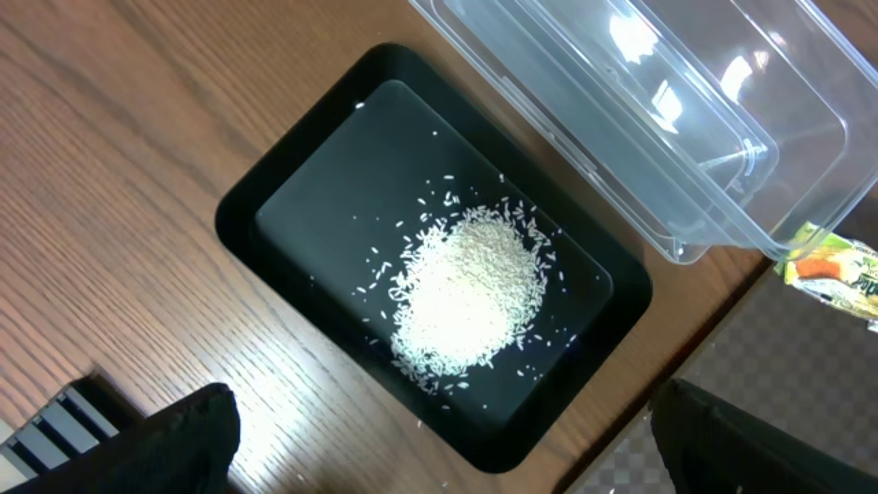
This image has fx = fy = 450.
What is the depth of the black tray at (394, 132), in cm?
34.4
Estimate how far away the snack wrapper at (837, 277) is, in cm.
36.4
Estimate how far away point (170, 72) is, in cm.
33.5
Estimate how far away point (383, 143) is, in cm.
34.7
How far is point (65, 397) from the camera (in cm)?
30.0
